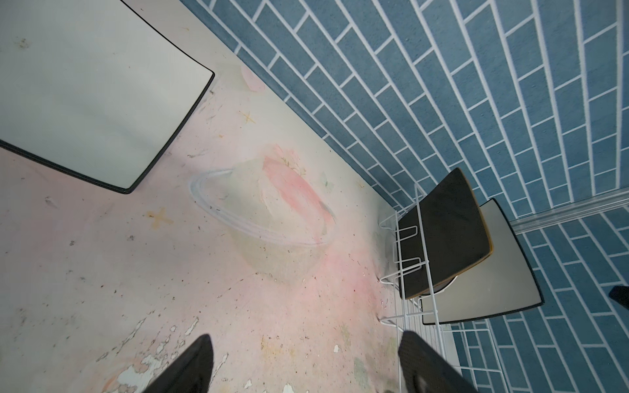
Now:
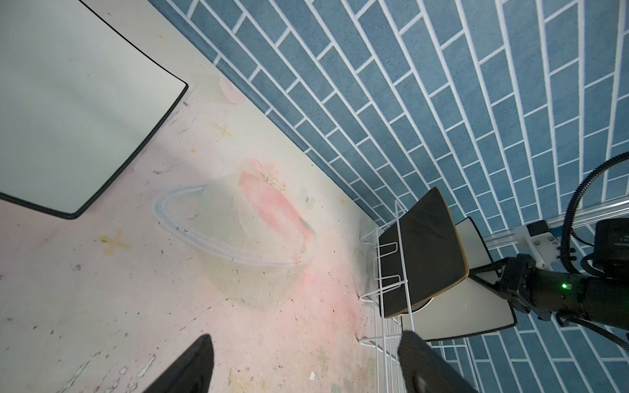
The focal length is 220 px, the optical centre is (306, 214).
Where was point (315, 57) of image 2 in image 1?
[334, 40]
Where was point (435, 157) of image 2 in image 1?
[456, 138]
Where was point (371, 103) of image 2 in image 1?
[389, 85]
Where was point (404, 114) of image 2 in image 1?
[424, 94]
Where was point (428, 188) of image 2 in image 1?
[448, 170]
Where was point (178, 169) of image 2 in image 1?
[209, 153]
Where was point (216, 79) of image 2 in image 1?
[238, 68]
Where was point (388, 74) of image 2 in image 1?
[408, 53]
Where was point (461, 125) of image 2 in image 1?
[485, 103]
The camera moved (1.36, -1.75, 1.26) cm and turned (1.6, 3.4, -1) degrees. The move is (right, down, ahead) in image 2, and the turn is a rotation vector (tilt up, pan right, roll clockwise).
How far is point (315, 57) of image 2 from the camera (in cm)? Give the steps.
Same point in image 1: (334, 40)
Lens distortion: small, but non-square pixels can throw off triangulation
Depth by eye ~ 39.5 cm
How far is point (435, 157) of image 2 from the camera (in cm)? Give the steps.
Same point in image 1: (456, 138)
Lens distortion: small
Corrected for the turn = (456, 138) rotated by (-1.6, -3.4, 1) degrees = (438, 150)
Parallax in y = 150 - 157 = -7 px, too small to triangulate
Depth by eye ~ 53.0 cm
